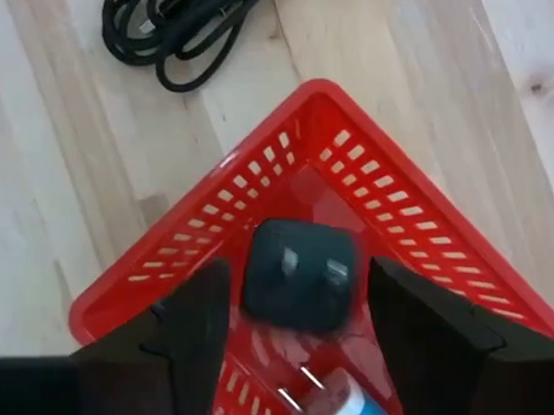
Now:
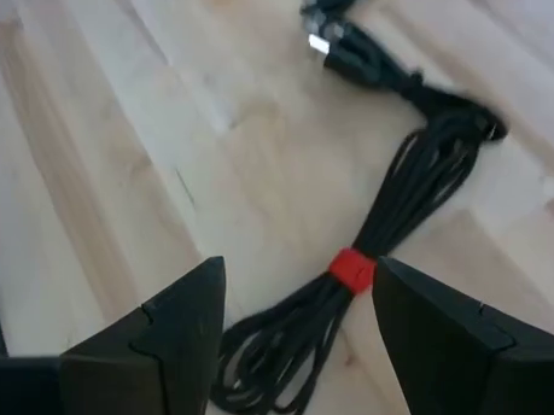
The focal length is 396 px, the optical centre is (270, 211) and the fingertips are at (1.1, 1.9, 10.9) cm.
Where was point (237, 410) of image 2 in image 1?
[132, 59]
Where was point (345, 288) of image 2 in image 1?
out of view
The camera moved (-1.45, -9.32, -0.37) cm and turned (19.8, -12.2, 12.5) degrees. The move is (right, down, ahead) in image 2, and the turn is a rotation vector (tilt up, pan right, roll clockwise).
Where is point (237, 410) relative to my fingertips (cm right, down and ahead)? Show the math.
Same point in image 1: (132, 59)
Lens distortion: small
Without the rotation = (132, 59) rotated by (-19.8, 12.2, -12.5) degrees = (214, 227)
Shift in y = 227 − 410 = -183 px
Pixels from centre = 227 − 211 = 16 px
Depth = (focal length × move down − pixels from centre × move ahead) / shift = (396 × (-9.32) − 16 × (-0.37)) / (-183) = (-3690.72 − (-5.92)) / (-183) = -3684.8 / (-183) = 20.1 cm
Right of the camera = (x − centre x) × depth / focal length = (237 − 270) × 20.1 / 396 = -1.7 cm
Down from the camera = (y − centre y) × depth / focal length = (410 − 211) × 20.1 / 396 = 10.1 cm
Offset = (right, down, depth) − fingertips = (-1.7, 10.1, 20.1) − (1.1, 1.9, 10.9) = (-2.8, 8.2, 9.2) cm
Is that point where the fingertips would close? no
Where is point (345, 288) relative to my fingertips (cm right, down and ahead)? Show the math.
Same point in image 1: out of view, so can't triangulate
Depth ≈ 18.8 cm
Right of the camera = (x − centre x) × depth / focal length = (345 − 270) × 18.8 / 396 = 3.6 cm
Down from the camera = (y − centre y) × depth / focal length = (288 − 211) × 18.8 / 396 = 3.7 cm
Offset = (right, down, depth) − fingertips = (3.6, 3.7, 18.8) − (1.1, 1.9, 10.9) = (2.5, 1.8, 7.9) cm
Is that point where the fingertips would close? no
